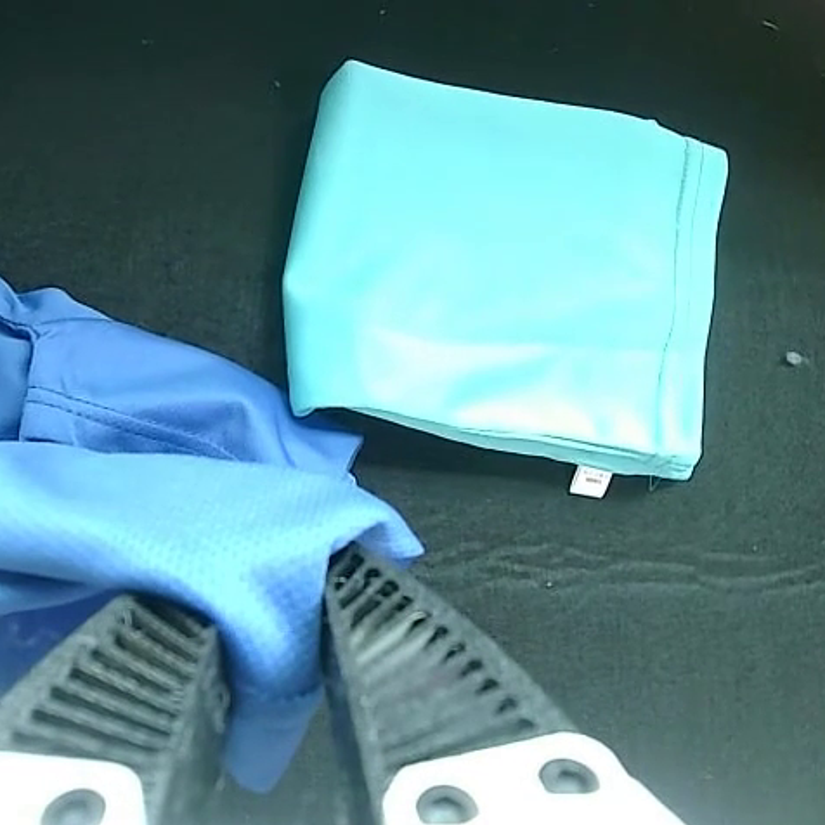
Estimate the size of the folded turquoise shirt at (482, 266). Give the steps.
Actual size ≈ 17.2 cm
Opposite edges: (291, 231), (712, 309)
Apparent size = √((712 - 291)² + (309 - 231)²) = 428 px
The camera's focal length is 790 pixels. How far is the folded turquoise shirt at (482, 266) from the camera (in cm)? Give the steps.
Depth = focal length × actual size / apparent size = 790 × 17.2 / 428 = 31.7 cm
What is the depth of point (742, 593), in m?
0.32
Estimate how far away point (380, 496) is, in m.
0.31
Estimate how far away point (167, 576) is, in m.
0.11
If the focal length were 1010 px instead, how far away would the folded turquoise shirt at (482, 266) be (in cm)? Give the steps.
Depth = focal length × actual size / apparent size = 1010 × 17.2 / 428 = 40.6 cm
